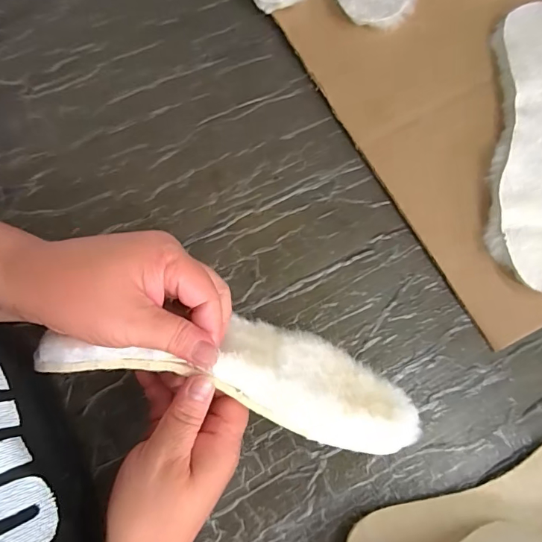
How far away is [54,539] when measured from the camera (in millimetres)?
209

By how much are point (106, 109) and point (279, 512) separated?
386mm

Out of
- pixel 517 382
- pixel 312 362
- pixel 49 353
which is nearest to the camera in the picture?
pixel 49 353

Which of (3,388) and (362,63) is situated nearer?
(3,388)

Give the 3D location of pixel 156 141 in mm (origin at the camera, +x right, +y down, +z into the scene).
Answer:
(-106, -118, 424)

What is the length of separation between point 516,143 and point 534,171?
0.095 ft

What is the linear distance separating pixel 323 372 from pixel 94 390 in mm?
179

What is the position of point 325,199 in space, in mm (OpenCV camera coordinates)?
(50, -63, 409)

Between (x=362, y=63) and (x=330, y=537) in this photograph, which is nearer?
(x=330, y=537)

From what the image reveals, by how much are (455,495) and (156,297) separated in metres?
0.26

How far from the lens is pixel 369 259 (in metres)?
0.39

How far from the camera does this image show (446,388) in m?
0.35

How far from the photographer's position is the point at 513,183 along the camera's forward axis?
379 millimetres

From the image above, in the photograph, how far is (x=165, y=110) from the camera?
437mm

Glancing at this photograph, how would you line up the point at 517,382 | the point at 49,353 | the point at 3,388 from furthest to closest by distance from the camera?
the point at 517,382
the point at 49,353
the point at 3,388

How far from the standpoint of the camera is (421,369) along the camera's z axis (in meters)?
0.35

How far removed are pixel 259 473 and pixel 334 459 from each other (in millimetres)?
58

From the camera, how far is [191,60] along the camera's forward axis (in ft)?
1.50

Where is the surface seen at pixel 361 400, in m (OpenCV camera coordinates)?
(0.061, 0.089, 0.293)

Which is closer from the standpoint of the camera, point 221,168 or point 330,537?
point 330,537

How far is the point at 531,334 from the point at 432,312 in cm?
8.2

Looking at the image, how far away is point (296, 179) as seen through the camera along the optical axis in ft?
1.36

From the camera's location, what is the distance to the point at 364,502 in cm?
31.5
